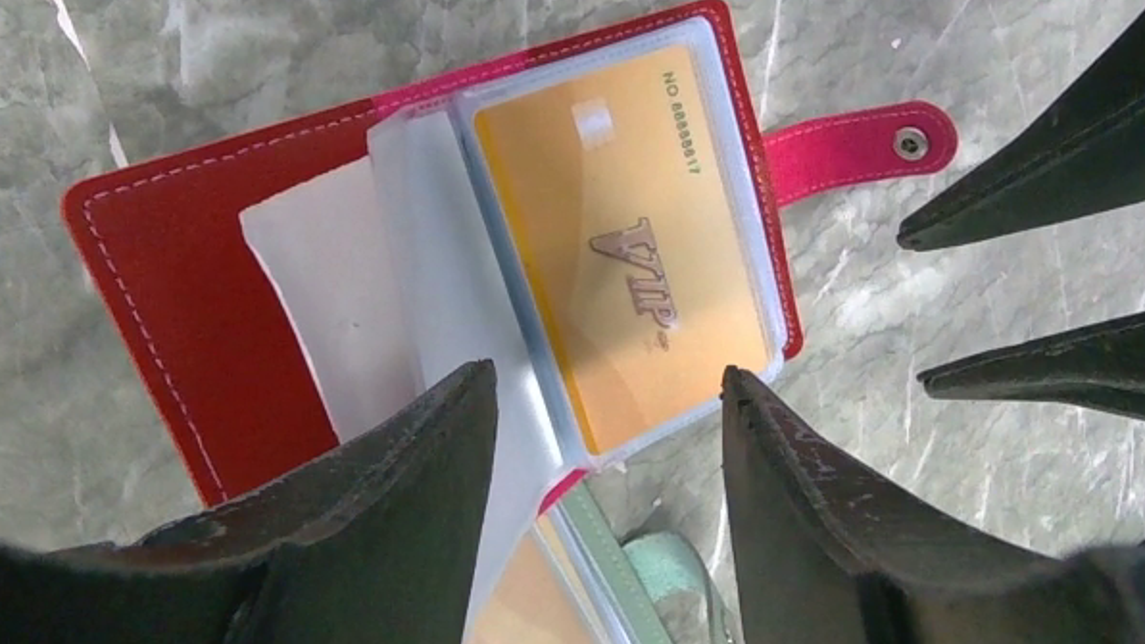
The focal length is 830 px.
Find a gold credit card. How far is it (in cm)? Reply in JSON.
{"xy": [600, 154], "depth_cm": 18.8}
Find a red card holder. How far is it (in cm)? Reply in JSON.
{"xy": [154, 225], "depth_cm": 13.6}
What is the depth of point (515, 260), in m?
0.18
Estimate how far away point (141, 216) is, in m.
0.14
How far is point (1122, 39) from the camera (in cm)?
14.4
